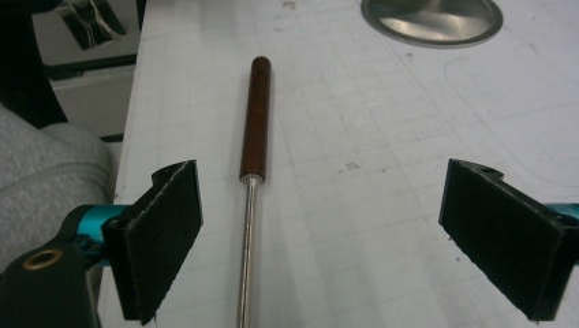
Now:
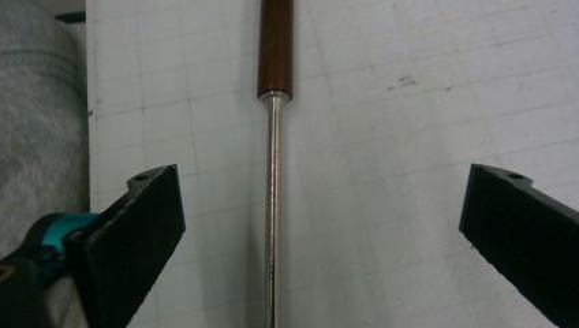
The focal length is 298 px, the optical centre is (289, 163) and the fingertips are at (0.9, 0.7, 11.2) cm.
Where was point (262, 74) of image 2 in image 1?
[243, 163]
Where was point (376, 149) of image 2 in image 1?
[330, 215]
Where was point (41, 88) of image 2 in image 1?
[82, 189]
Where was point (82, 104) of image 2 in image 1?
[107, 201]
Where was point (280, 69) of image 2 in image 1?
[256, 158]
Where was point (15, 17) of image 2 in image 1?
[74, 140]
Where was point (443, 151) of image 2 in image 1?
[382, 214]
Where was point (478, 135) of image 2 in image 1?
[409, 202]
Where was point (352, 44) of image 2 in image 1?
[311, 143]
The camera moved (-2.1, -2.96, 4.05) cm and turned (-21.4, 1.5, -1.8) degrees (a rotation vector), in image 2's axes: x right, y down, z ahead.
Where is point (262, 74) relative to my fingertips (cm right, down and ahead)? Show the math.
In image 1: (243, 163)
Lens distortion: small
With the camera's turn undone = (243, 163) rotated by (21.4, -1.5, 1.8) degrees = (233, 44)
Parallax in y = 44 − 74 = -30 px
Pixels from centre = 44 − 163 = -119 px
Depth = (focal length × move down − pixels from centre × move ahead) / parallax = (298 × (-2.96) − (-119) × 4.05) / (-30) = (-882.08 − (-481.95)) / (-30) = -400.13 / (-30) = 13.3 cm
Right of the camera = (x − centre x) × depth / focal length = (262 − 289) × 13.3 / 298 = -1.2 cm
Down from the camera = (y − centre y) × depth / focal length = (74 − 163) × 13.3 / 298 = -4.0 cm
From the fingertips = (right, down, depth) − fingertips = (-1.2, -4.0, 13.3) − (0.9, 0.7, 11.2) = (-2.1, -4.7, 2.1) cm
Between the fingers? no
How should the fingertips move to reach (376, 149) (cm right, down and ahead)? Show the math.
In image 1: (330, 215)
Lens distortion: small
With the camera's turn undone = (330, 215) rotated by (21.4, -1.5, 1.8) degrees = (322, 104)
Parallax in x = 322 − 376 = -54 px
Pixels from centre = 322 − 289 = 33 px
Depth = (focal length × move right − pixels from centre × move ahead) / parallax = (298 × (-2.1) − 33 × 4.05) / (-54) = (-625.8 − 133.65) / (-54) = -759.45 / (-54) = 14.1 cm
Right of the camera = (x − centre x) × depth / focal length = (376 − 289) × 14.1 / 298 = 4.1 cm
Down from the camera = (y − centre y) × depth / focal length = (149 − 163) × 14.1 / 298 = -0.7 cm
From the fingertips = (right, down, depth) − fingertips = (4.1, -0.7, 14.1) − (0.9, 0.7, 11.2) = (3.2, -1.4, 2.9) cm
Between the fingers? no
